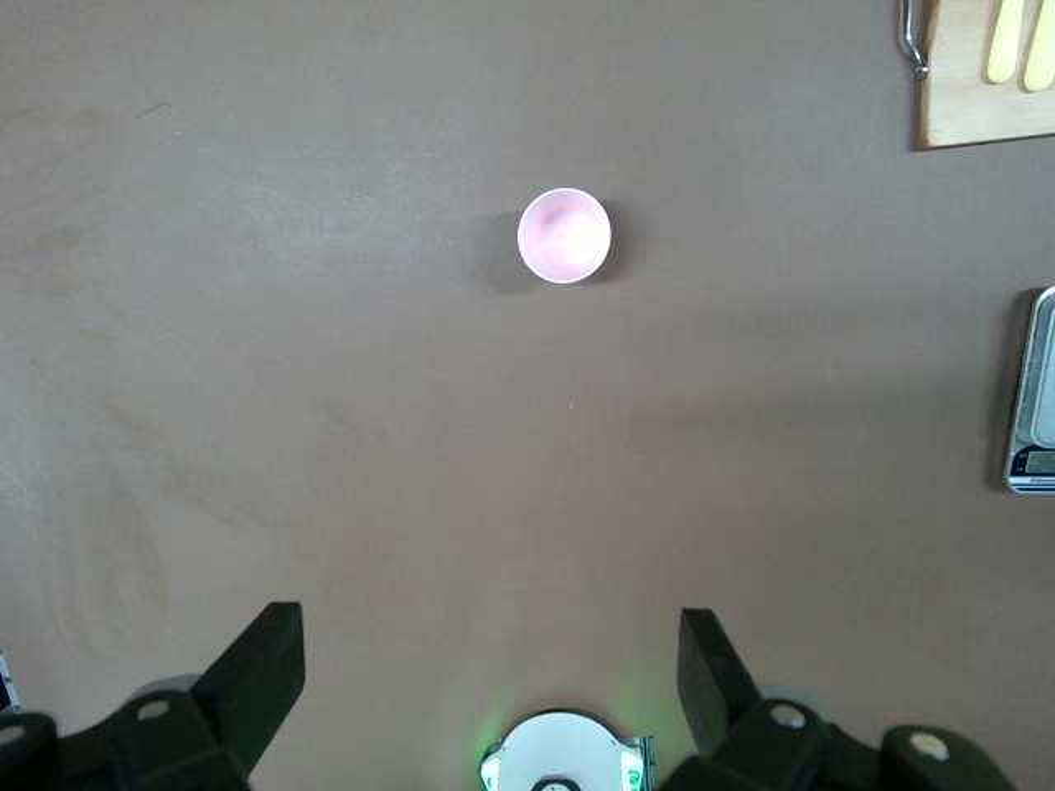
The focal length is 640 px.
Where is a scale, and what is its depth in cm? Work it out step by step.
Location: (1031, 445)
Endpoints: (1030, 325), (1030, 493)
Span in the image = 493 − 325 = 168 px
True span ≈ 16.8 cm
Depth = focal length × true span / span in the image = 640 × 16.8 / 168 = 64.0 cm
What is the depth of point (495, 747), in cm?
75.3
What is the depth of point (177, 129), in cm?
60.4
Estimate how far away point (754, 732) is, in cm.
10.2
